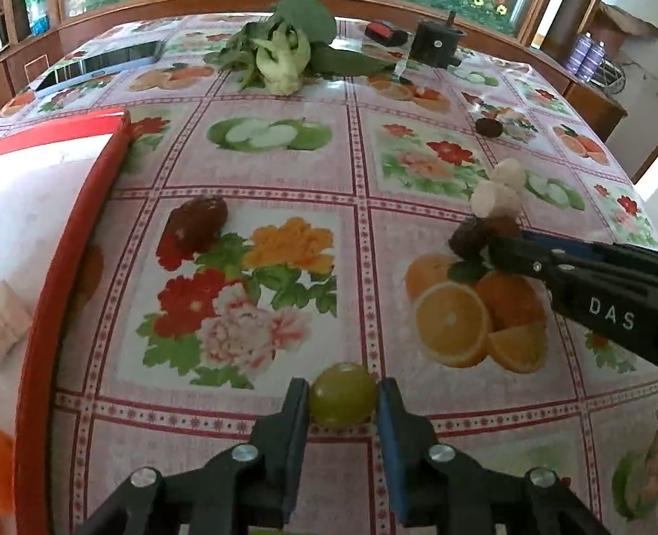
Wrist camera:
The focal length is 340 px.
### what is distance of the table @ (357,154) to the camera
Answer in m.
Depth: 0.220m.

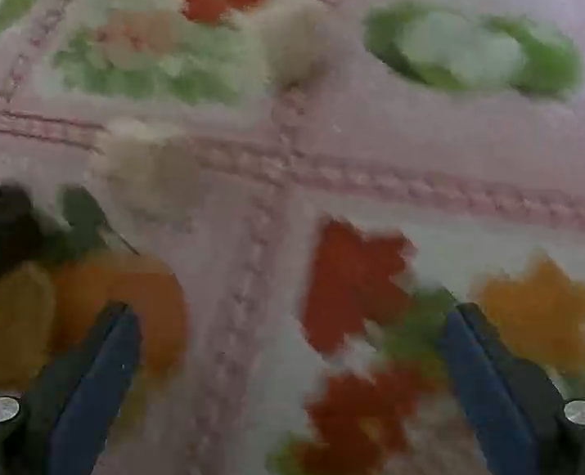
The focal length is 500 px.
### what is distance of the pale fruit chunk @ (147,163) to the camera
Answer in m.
Depth: 0.143m.

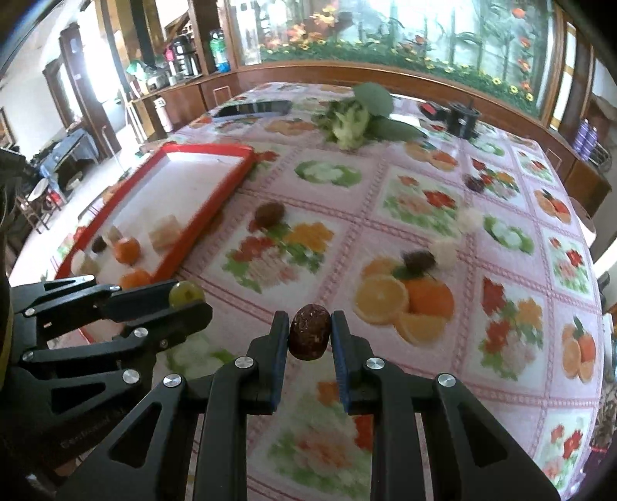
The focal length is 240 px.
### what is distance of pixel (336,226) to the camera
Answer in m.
Depth: 0.229m.

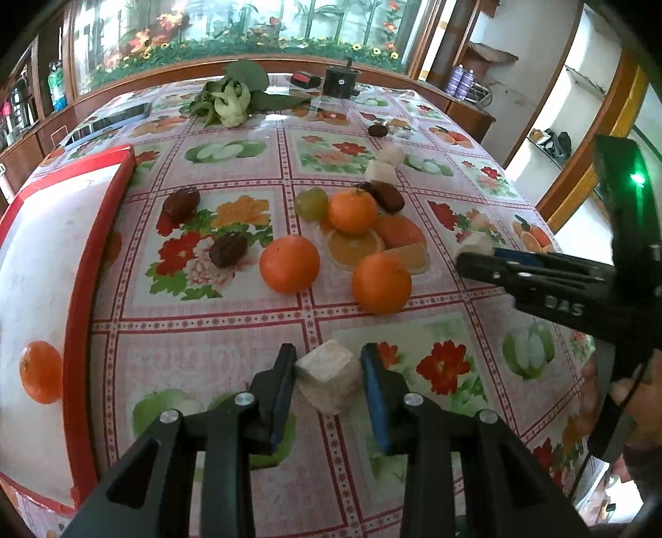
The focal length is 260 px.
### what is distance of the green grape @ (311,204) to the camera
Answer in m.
Depth: 0.173m.

